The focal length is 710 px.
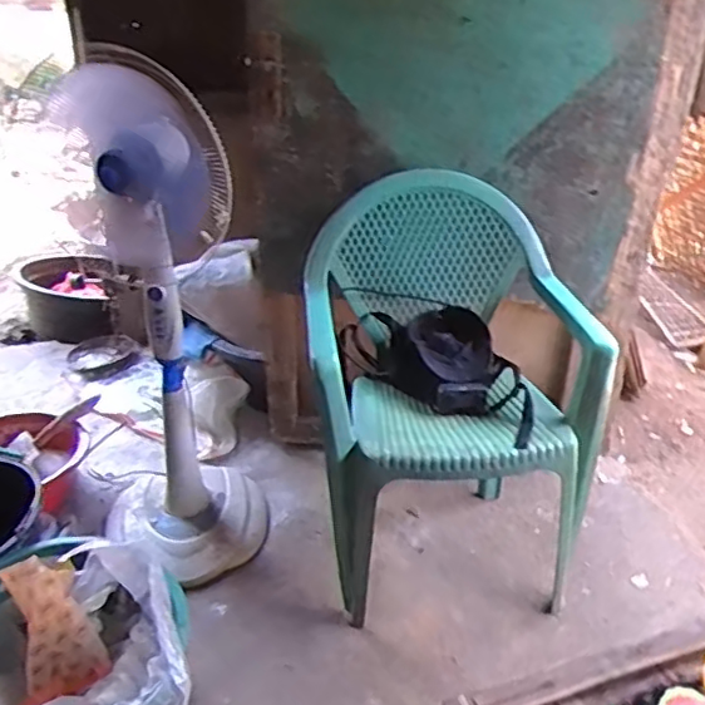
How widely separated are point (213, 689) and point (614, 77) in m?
1.450

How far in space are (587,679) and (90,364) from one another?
2.033 meters

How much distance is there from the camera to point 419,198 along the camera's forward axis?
1.570m

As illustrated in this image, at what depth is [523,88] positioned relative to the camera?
4.854 feet

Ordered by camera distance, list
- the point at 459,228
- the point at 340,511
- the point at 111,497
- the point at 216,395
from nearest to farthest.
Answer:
the point at 340,511
the point at 459,228
the point at 111,497
the point at 216,395

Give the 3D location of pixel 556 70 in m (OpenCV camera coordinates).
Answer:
(0.420, -0.580, 1.468)

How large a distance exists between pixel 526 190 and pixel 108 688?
128.9 centimetres

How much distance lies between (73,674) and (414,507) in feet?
2.750

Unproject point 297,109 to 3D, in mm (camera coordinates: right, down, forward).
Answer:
(-118, -526, 1545)

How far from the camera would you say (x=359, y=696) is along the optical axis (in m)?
1.317

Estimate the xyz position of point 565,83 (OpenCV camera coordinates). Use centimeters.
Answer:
(44.2, -55.9, 148.1)

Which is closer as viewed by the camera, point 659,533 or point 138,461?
point 659,533

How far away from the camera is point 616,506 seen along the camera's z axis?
1793 millimetres

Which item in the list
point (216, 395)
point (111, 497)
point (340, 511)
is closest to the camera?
point (340, 511)

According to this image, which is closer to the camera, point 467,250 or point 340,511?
point 340,511

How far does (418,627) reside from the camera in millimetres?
1490

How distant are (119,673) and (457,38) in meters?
1.371

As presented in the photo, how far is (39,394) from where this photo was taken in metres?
2.241

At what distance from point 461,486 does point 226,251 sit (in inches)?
36.16

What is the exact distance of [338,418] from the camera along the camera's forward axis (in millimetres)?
1294

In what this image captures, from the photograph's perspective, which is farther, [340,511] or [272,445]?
[272,445]

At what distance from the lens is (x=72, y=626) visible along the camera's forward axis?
1.217 metres

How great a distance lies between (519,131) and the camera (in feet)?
4.994
